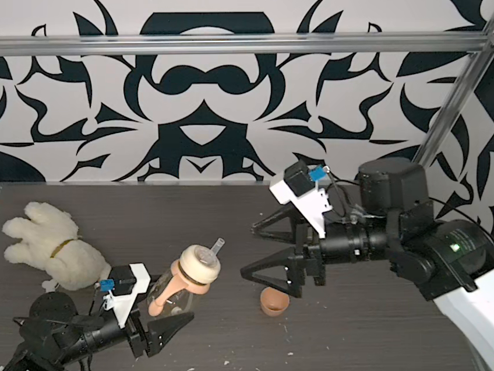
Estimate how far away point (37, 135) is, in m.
1.14
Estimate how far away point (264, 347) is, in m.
0.93
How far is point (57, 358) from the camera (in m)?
0.57
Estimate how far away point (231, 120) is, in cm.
113.8
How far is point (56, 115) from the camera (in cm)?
110.2
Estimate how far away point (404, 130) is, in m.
1.14
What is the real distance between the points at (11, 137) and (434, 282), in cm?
103.2
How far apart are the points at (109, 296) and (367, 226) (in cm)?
33.9
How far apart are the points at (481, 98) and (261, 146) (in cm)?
51.0
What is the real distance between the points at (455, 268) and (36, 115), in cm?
97.5
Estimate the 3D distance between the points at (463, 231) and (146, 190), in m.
0.90
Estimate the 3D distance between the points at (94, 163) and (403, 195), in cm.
89.5
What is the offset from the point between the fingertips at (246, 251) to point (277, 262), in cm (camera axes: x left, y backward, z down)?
-2.7, 7.5, 0.9
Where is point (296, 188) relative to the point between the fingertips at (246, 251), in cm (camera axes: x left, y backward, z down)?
-4.9, 7.9, -8.0
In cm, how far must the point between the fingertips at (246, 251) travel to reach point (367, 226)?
15.7
